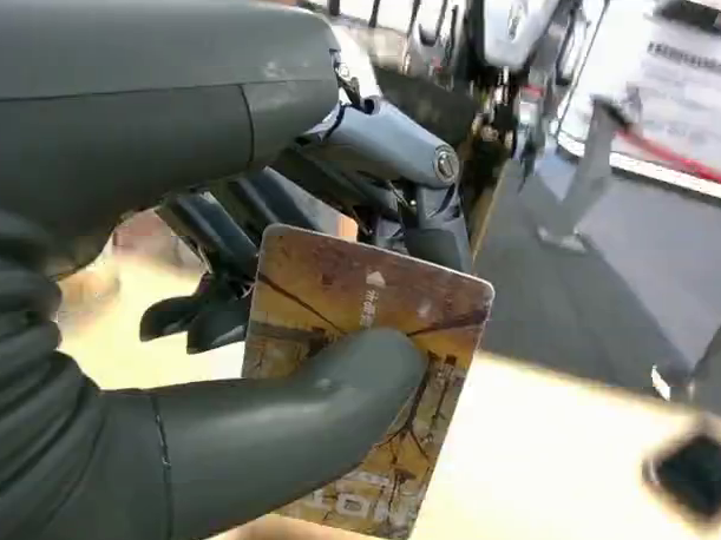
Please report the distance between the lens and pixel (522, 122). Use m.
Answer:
2.30
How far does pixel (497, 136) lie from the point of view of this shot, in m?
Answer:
2.34
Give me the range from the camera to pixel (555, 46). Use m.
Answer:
2.15
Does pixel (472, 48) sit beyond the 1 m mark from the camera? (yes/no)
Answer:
yes
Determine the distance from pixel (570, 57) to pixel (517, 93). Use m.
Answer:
0.28
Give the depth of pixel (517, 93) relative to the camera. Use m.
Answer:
2.24
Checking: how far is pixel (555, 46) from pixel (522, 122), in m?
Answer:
0.35
